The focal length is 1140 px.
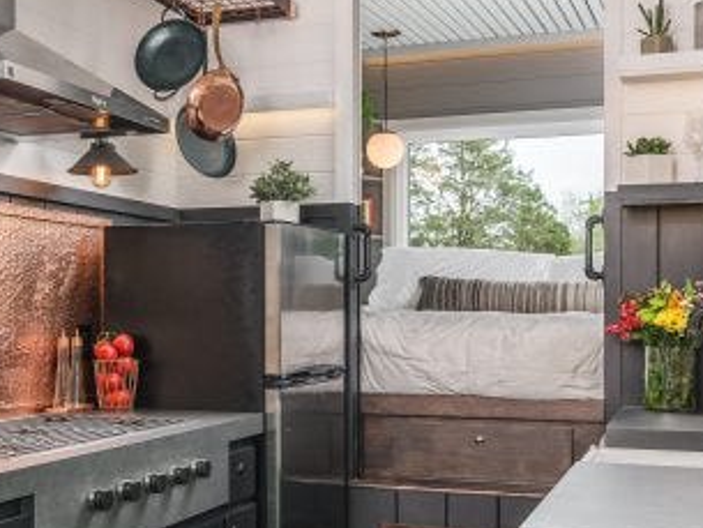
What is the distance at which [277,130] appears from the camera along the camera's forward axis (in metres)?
4.71

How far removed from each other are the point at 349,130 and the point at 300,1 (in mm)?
566

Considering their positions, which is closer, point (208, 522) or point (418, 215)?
point (208, 522)

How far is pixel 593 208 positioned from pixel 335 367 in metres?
2.67

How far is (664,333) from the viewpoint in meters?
3.79

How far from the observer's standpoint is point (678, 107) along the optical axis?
4.22 m

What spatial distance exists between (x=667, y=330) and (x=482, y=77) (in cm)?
389

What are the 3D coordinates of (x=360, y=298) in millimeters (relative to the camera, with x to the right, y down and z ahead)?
(36, 146, 4801)

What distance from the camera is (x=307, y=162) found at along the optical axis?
15.3ft

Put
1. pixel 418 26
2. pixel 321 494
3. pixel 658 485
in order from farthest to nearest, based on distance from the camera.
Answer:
1. pixel 418 26
2. pixel 321 494
3. pixel 658 485

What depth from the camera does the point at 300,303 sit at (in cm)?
404

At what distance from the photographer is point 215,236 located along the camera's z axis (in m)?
3.91

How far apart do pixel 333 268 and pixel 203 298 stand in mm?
671

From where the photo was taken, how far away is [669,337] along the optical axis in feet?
12.5

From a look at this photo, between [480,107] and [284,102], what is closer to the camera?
[284,102]

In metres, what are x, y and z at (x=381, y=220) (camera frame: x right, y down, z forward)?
(0.19, -0.28, 7.37)

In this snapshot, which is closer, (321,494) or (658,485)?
(658,485)

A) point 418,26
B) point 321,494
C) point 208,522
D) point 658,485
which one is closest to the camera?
point 658,485

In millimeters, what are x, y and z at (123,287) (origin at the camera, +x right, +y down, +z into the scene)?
(-812, 81, 4024)

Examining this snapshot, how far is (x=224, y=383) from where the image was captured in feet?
12.7

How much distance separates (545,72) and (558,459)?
354 centimetres

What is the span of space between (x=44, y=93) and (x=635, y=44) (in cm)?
227

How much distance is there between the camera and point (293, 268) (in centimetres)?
398
